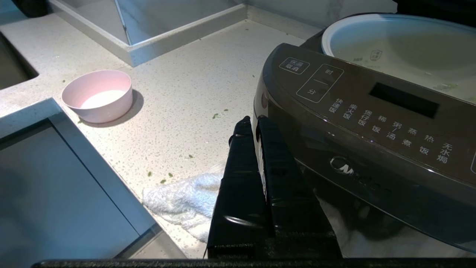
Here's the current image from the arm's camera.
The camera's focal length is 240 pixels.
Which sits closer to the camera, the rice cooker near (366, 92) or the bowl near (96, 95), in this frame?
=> The rice cooker.
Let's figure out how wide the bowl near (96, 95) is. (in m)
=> Approx. 0.116m.
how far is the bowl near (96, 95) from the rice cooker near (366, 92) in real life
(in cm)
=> Approx. 48.9cm.
